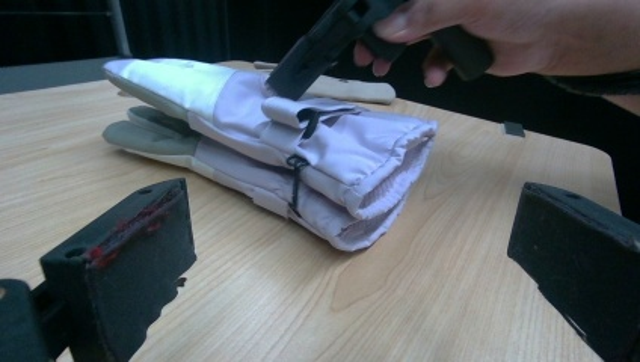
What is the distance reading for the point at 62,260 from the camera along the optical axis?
54mm

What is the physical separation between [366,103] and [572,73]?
0.26 meters

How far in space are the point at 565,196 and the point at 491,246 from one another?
0.469ft

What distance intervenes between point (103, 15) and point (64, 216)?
2.780 ft

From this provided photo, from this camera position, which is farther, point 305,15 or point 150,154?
point 305,15

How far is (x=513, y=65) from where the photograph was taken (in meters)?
0.20

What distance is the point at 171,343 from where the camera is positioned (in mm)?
136

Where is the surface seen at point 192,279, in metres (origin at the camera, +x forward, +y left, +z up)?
(0.166, 0.064, -0.051)

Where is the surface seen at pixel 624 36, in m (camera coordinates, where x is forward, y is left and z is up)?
(0.179, -0.168, 0.079)

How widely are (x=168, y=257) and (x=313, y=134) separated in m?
0.12

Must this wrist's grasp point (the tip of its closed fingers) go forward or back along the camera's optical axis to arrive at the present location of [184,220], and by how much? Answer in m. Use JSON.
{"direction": "back", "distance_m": 0.027}

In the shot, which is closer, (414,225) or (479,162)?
(414,225)

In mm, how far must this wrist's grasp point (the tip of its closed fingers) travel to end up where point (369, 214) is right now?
65

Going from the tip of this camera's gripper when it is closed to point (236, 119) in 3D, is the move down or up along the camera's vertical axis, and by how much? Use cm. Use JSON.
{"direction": "up", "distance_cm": 4.5}

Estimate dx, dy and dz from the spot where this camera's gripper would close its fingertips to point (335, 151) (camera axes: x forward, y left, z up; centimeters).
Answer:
(6.6, 0.1, 2.2)

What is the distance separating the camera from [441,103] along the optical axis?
0.54 meters

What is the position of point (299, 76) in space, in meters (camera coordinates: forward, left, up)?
(0.208, 0.012, 0.066)

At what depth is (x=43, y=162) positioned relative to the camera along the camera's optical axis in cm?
25.6

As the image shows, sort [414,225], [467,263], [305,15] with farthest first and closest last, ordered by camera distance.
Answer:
[305,15] → [414,225] → [467,263]

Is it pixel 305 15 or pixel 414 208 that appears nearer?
pixel 414 208

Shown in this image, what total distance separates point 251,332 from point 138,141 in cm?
18.4

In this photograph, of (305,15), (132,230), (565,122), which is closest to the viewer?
(132,230)

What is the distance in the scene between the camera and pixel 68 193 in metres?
0.22

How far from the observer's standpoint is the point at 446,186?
269 mm

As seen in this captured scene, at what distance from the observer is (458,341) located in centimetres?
14.7

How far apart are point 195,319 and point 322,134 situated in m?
0.11

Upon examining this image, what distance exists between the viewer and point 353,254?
19.2cm
